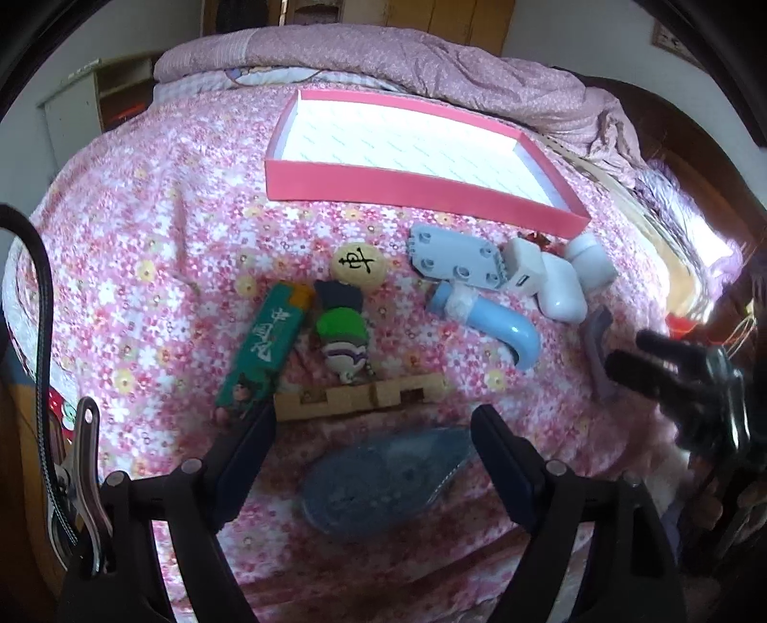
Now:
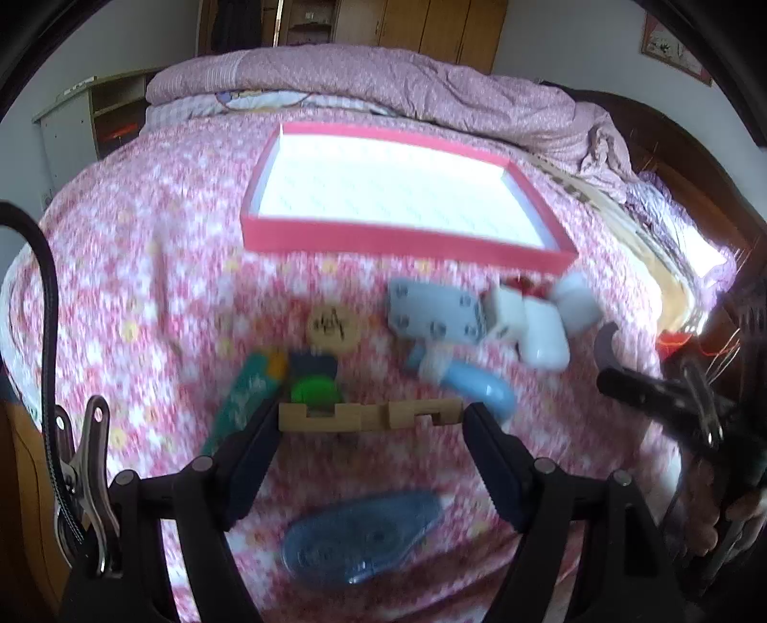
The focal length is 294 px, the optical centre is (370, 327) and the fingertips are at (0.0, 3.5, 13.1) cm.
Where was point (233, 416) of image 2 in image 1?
[255, 349]
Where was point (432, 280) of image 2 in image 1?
[453, 231]
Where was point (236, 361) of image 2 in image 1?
[257, 296]
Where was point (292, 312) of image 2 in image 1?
[315, 251]
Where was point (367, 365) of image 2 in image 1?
[392, 302]
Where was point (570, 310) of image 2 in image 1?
[585, 267]
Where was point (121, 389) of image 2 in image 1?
[132, 329]
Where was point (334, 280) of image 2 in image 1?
[357, 225]
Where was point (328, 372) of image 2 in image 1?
[353, 307]
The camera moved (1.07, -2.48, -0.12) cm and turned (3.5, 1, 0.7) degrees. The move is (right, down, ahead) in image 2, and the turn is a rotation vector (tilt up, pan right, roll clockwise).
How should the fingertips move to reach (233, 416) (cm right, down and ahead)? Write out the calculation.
Match in image 1: (255, 349)
Lens distortion: too large to triangulate
Estimated depth: about 12.6 cm
Right of the camera: about -6.6 cm
Down from the camera: about 4.3 cm
From the fingertips = (right, down, depth) - fingertips = (-6.6, 4.3, 12.6) - (0.0, 3.5, 13.1) = (-6.6, 0.8, -0.5) cm
Between the fingers? no
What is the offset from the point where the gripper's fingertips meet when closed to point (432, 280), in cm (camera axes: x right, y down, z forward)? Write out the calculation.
Match in image 1: (453, 231)
Lens distortion: too large to triangulate
Estimated depth: about 20.3 cm
Right of the camera = (x - centre x) * depth / focal length = (432 - 370) * 20.3 / 294 = 4.3 cm
Down from the camera = (y - centre y) * depth / focal length = (280 - 327) * 20.3 / 294 = -3.2 cm
From the fingertips = (right, down, depth) - fingertips = (4.3, -3.2, 20.3) - (0.0, 3.5, 13.1) = (4.3, -6.7, 7.2) cm
Between the fingers? no
